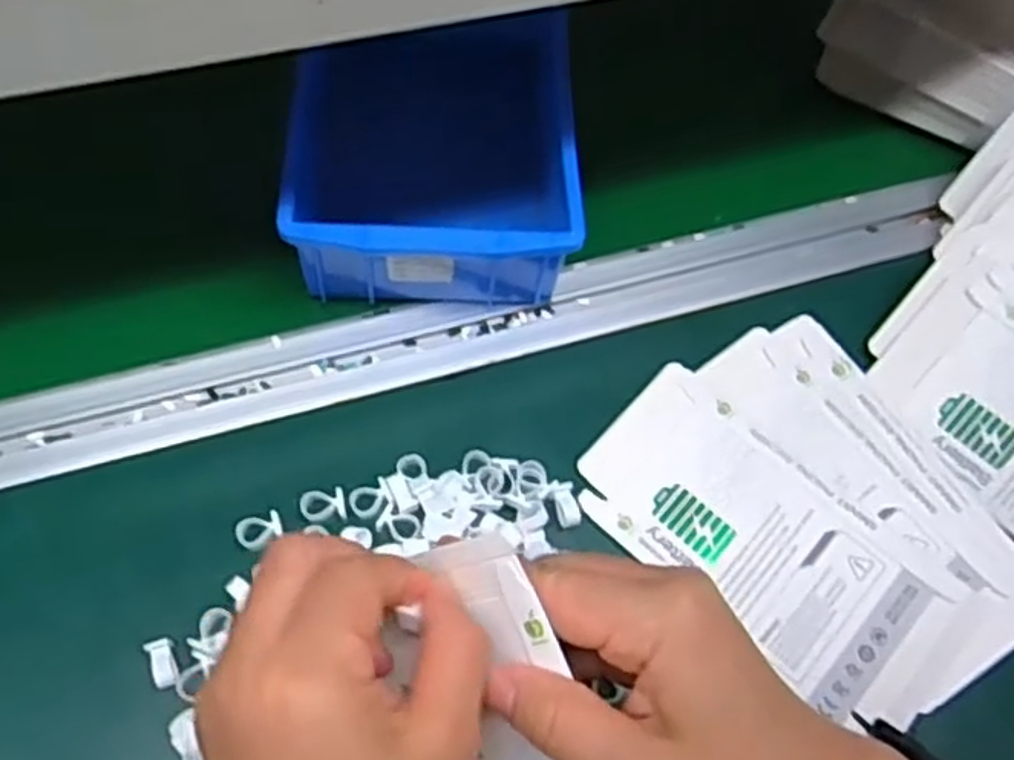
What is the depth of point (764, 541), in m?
0.416
